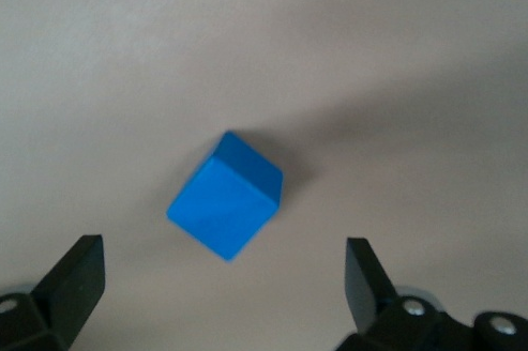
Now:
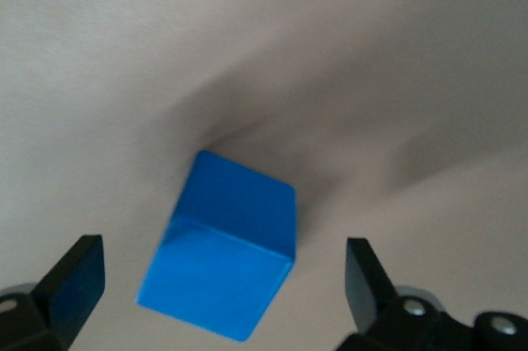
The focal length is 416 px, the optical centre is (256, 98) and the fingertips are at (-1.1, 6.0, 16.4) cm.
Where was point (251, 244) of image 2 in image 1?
[253, 188]
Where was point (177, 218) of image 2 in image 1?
[211, 160]
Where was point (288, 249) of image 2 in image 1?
[275, 197]
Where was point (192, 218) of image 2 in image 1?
[221, 162]
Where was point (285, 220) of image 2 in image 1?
[275, 184]
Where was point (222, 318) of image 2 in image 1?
[219, 238]
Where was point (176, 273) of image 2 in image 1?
[199, 197]
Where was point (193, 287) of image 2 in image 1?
[207, 210]
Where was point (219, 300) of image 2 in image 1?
[221, 224]
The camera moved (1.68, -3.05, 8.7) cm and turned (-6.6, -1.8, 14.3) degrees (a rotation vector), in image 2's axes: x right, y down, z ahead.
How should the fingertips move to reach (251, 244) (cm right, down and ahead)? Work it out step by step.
Match in image 1: (253, 188)
Lens distortion: small
Corrected for the turn = (253, 188) rotated by (6.6, 1.8, -14.3) degrees = (282, 136)
Shift in y = 136 - 244 = -108 px
Pixels from centre = 136 - 98 = 38 px
Depth = (focal length × move down - pixels from centre × move ahead) / shift = (416 × (-3.05) - 38 × 8.7) / (-108) = (-1268.8 - 330.6) / (-108) = -1599.4 / (-108) = 14.8 cm
Right of the camera = (x - centre x) × depth / focal length = (251 - 256) × 14.8 / 416 = -0.2 cm
Down from the camera = (y - centre y) × depth / focal length = (244 - 98) × 14.8 / 416 = 5.2 cm
Offset = (right, down, depth) - fingertips = (-0.2, 5.2, 14.8) - (-1.1, 6.0, 16.4) = (0.9, -0.8, -1.6) cm
Would the fingertips close on that exact spot? yes
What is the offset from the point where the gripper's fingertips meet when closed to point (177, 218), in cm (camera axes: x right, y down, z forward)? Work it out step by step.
Match in image 1: (211, 160)
Lens distortion: small
Corrected for the turn = (211, 160) rotated by (6.6, 1.8, -14.3) degrees = (235, 119)
Shift in y = 119 - 218 = -99 px
Pixels from centre = 119 - 98 = 21 px
Depth = (focal length × move down - pixels from centre × move ahead) / shift = (416 × (-3.05) - 21 × 8.7) / (-99) = (-1268.8 - 182.7) / (-99) = -1451.5 / (-99) = 14.7 cm
Right of the camera = (x - centre x) × depth / focal length = (177 - 256) × 14.7 / 416 = -2.8 cm
Down from the camera = (y - centre y) × depth / focal length = (218 - 98) × 14.7 / 416 = 4.2 cm
Offset = (right, down, depth) - fingertips = (-2.8, 4.2, 14.7) - (-1.1, 6.0, 16.4) = (-1.7, -1.8, -1.7) cm
Would the fingertips close on that exact spot? no
